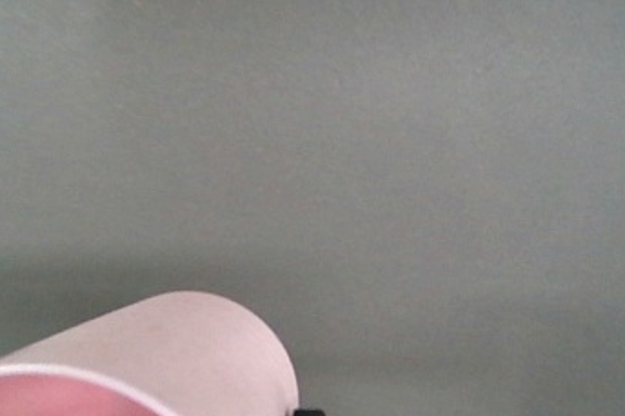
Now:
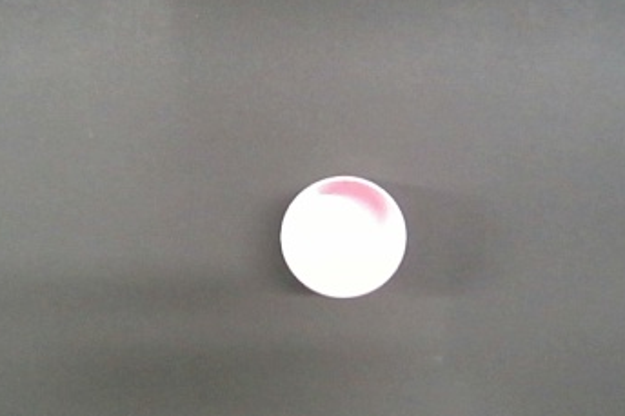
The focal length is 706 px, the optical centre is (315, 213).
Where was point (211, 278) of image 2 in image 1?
hidden
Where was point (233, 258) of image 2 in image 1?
hidden
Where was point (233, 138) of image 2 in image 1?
[192, 195]
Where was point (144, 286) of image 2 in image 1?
out of view
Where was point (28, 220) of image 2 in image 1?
out of view
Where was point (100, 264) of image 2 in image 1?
out of view
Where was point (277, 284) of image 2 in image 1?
hidden
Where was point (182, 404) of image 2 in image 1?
out of view
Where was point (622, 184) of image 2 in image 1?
out of view
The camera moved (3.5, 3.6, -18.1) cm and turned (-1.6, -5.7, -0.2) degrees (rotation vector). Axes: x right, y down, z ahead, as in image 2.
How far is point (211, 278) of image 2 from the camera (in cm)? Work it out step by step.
Same point in image 1: hidden, so can't triangulate
Depth by eye ≈ 52.7 cm
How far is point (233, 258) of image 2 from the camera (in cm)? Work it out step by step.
Same point in image 1: hidden, so can't triangulate
Depth by eye ≈ 52.4 cm
